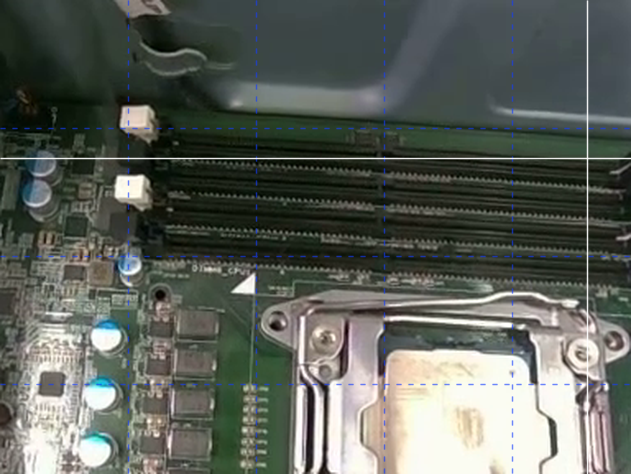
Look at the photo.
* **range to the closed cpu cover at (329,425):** 6.5 inches.
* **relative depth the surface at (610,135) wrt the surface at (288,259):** 1.1 inches.
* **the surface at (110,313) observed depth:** 6.7 inches.
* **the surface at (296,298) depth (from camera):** 7.1 inches.
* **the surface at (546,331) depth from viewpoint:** 7.1 inches.
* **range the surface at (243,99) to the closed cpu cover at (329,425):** 3.8 inches.
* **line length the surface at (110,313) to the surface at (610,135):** 6.2 inches.
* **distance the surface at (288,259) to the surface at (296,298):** 0.4 inches.
